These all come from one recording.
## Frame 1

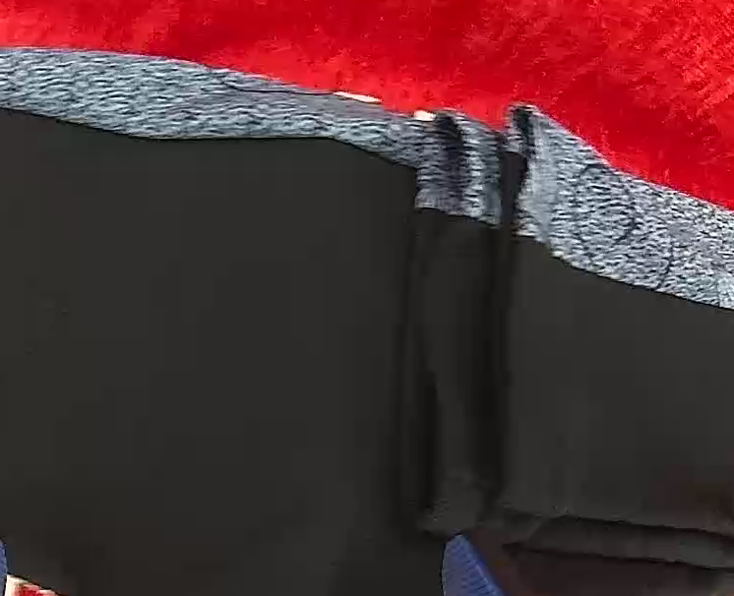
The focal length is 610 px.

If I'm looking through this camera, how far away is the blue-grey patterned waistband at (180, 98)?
21.9 centimetres from the camera.
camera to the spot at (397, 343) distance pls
Depth: 19.1 centimetres.
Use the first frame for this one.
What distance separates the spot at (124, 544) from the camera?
I'd say 15.8 centimetres.
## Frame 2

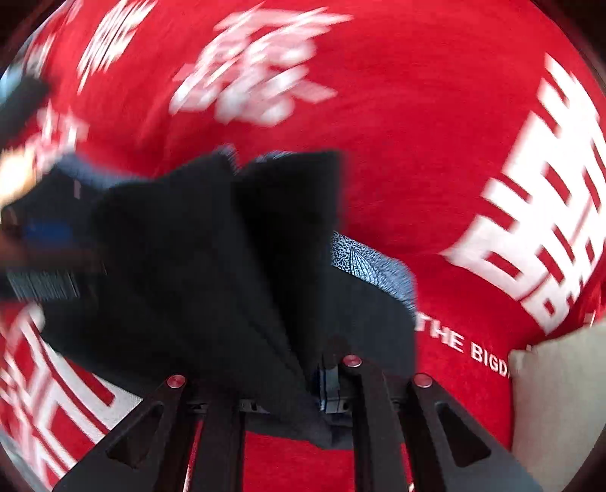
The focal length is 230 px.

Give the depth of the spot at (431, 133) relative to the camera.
I'd estimate 18.9 centimetres.
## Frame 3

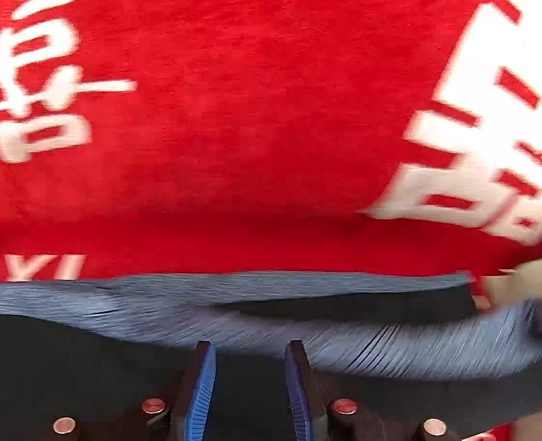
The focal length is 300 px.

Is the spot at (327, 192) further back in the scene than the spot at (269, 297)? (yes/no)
no
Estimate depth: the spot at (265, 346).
Approximately 22.4 centimetres.
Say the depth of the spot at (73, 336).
I'd say 19.7 centimetres.
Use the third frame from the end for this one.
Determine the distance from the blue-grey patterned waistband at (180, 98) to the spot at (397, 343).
Estimated: 12.5 centimetres.
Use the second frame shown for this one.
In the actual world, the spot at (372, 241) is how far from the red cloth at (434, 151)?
That's roughly 14.5 centimetres.
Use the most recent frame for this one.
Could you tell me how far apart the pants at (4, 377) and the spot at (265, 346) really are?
The distance is about 24.4 centimetres.
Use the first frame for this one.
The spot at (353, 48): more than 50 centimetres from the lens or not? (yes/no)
no
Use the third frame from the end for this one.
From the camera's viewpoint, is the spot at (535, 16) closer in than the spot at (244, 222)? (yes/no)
no
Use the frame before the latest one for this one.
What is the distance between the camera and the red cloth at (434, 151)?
The depth is 19.9 centimetres.
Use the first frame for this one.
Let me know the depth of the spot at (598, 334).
About 19.5 centimetres.
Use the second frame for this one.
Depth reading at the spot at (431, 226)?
25.3 centimetres.
